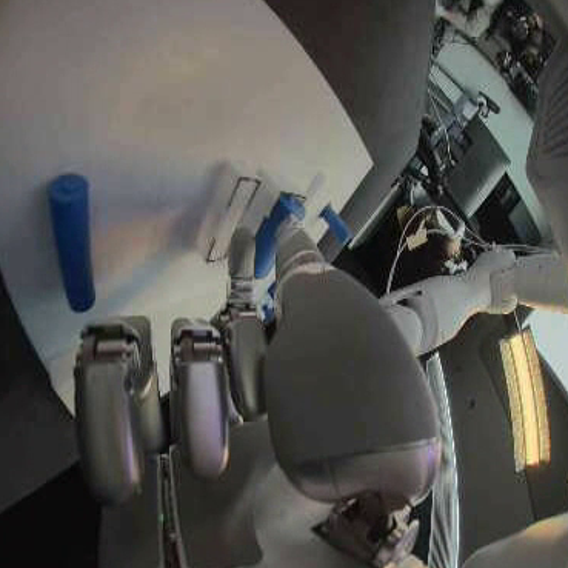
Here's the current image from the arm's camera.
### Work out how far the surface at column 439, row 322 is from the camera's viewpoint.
30.9 centimeters

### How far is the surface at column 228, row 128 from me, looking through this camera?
9.3 centimeters

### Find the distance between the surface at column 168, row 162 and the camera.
8.0 centimeters

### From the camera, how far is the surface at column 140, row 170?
7.1 centimeters

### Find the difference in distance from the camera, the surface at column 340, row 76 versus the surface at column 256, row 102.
2.9 centimeters

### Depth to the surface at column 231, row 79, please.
7.6 centimeters

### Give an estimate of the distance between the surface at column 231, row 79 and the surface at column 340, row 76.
9.4 centimeters

